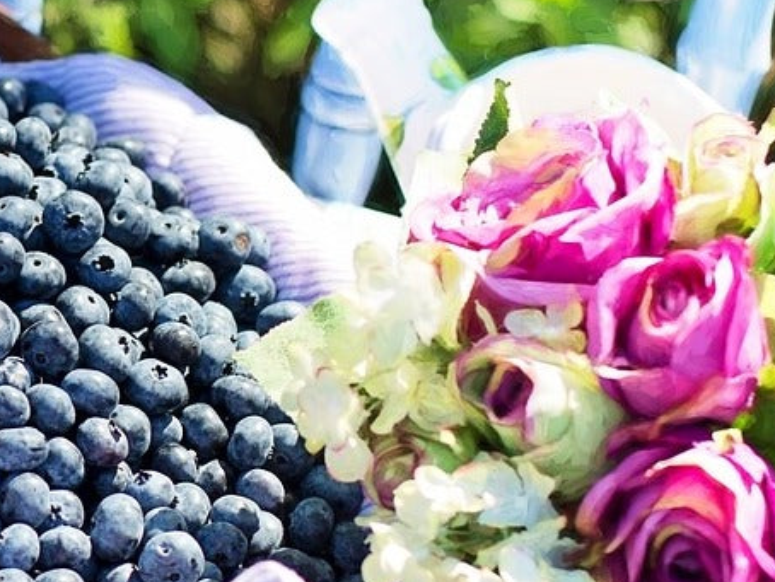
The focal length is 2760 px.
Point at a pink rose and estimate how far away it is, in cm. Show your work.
Position in the image: (557, 209)
Opposite edges: (417, 239), (668, 169)
Size in pixels = √((668 - 417)² + (239 - 169)²) = 261 px
Real size ≈ 7.0 cm
Depth = focal length · real size / size in pixels = 2760 · 7.0 / 261 = 74.0 cm
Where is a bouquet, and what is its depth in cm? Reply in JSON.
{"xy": [639, 384], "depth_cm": 71.2}
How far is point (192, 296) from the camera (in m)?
0.871
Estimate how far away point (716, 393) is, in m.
0.705
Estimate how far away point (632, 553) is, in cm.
70.5
